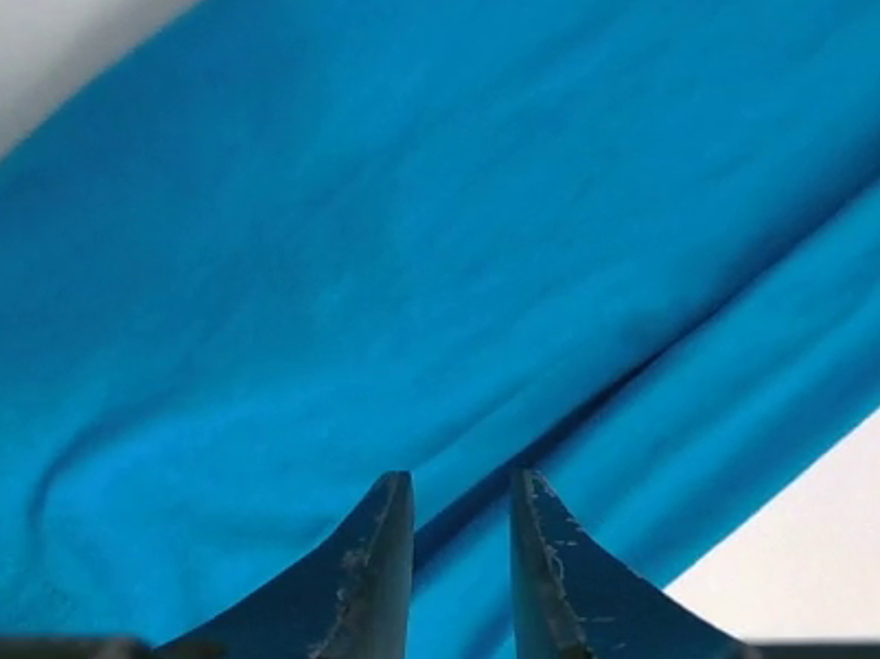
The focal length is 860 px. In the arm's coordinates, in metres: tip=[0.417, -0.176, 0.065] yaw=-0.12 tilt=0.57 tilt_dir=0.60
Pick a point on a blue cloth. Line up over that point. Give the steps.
Blue cloth: at (603, 169)
Spot straight below the gripper: (353, 361)
Gap right in the picture ≈ 0.061 m
Gap up in the picture ≈ 0.037 m
Picture right, in the arm's axes = (cos(yaw), sin(yaw)) = (cos(-0.12), sin(-0.12)) = (0.993, -0.120)
Picture up, in the arm's axes = (-sin(yaw), cos(yaw)) = (0.120, 0.993)
Move = gap right · picture right + gap up · picture up = 0.061 · (0.993, -0.120) + 0.037 · (0.120, 0.993) = (0.065, 0.029) m
New position = tip + move = (0.417, -0.176) + (0.065, 0.029) = (0.482, -0.147) m
Length of the move = √(0.065² + 0.029²) = 0.071 m
Lined up to begin with (within 0.02 m)? 0.071 ≥ 0.02, so no
